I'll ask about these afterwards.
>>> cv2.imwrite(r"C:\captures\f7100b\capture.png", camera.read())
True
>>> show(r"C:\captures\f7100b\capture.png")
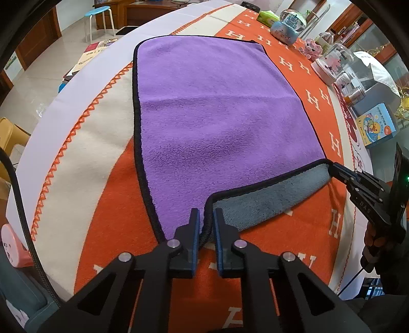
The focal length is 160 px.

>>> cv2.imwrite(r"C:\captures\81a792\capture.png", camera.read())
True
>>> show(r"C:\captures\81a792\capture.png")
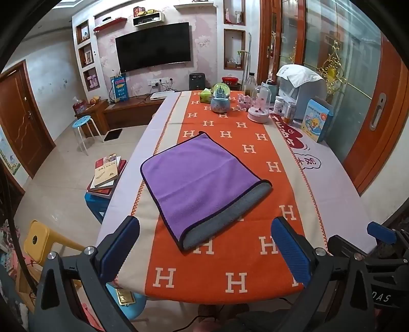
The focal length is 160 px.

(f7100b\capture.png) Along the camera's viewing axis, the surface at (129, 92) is one hundred sixty-three millimetres out.
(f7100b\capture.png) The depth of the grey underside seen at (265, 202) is one hundred fifty-seven millimetres.
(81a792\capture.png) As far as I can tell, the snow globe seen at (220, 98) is seven hundred seventeen millimetres from the camera.
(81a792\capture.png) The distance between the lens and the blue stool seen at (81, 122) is one thousand five hundred forty-nine millimetres.
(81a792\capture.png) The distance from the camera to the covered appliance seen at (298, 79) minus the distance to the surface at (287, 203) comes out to one hundred seventy-four millimetres.
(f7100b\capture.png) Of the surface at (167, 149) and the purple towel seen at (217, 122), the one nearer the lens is the surface at (167, 149).
